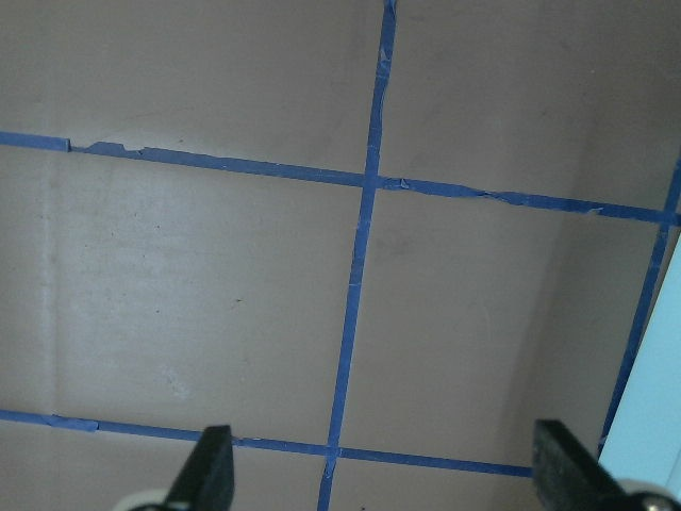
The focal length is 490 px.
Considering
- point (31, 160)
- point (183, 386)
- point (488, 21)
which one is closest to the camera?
point (488, 21)

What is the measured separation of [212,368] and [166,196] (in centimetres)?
14.9

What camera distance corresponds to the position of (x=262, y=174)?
1.249 feet

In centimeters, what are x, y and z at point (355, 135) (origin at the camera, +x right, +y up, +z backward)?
(0.7, 8.8, -37.4)

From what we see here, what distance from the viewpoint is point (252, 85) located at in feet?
1.200

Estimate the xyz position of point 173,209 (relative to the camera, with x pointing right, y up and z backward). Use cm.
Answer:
(-13.6, 3.4, -38.7)

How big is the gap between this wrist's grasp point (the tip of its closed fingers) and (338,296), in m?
0.245

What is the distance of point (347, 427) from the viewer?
43.0cm

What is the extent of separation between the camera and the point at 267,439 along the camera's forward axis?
43.3cm

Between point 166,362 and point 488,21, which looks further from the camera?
point 166,362

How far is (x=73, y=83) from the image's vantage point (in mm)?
365

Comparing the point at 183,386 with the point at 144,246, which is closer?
the point at 144,246

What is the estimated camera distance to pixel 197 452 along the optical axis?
12.7 centimetres

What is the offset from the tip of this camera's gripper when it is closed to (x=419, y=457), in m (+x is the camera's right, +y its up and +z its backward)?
(0.054, -0.122, -0.277)

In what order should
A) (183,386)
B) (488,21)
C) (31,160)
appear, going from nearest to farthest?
(488,21) → (31,160) → (183,386)

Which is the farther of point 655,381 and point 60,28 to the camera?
point 655,381

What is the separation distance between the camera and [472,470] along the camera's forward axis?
0.439 meters

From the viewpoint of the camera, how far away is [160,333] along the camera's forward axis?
1.349ft

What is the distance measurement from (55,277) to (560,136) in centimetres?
41.5

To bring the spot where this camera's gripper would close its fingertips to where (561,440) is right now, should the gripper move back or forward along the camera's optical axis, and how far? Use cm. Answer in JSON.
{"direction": "back", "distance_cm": 3.0}

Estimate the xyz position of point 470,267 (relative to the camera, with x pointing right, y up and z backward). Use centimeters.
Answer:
(10.0, -1.3, -39.7)

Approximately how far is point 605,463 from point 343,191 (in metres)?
0.323

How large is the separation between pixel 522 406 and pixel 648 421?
0.094 meters

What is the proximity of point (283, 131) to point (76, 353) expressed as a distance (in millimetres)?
258

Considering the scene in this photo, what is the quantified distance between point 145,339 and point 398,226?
0.231 m

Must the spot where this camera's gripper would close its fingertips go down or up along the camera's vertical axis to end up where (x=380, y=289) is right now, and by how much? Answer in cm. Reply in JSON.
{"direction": "up", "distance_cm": 3.0}

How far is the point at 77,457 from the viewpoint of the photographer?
43.8 centimetres
